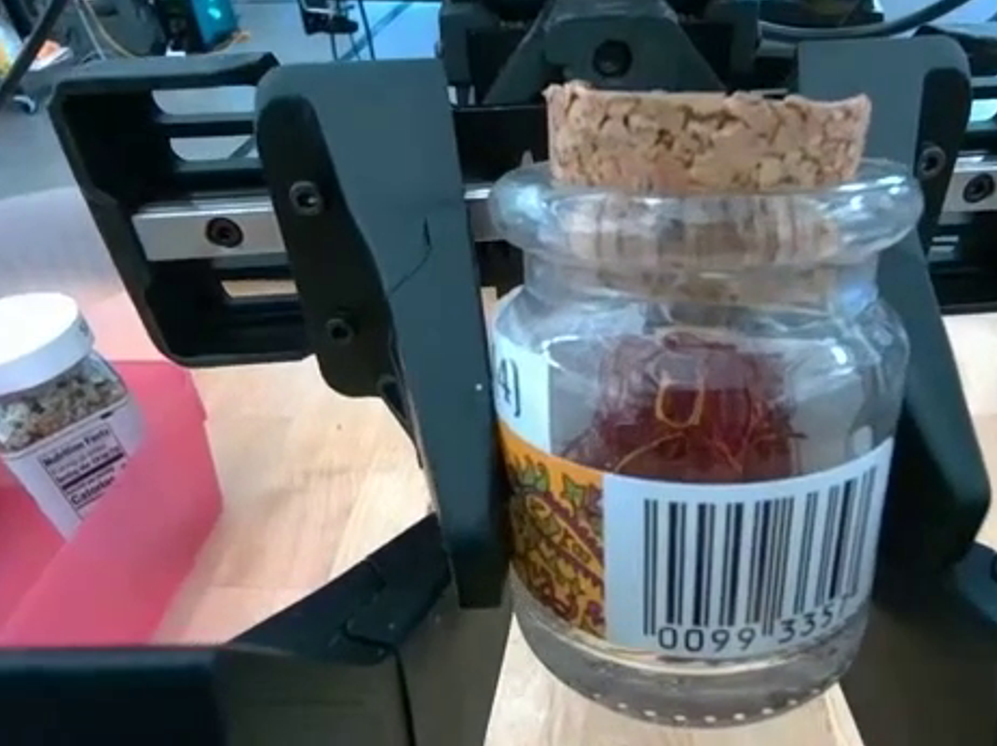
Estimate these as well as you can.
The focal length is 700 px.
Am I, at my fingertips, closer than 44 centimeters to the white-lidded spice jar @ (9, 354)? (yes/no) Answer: yes
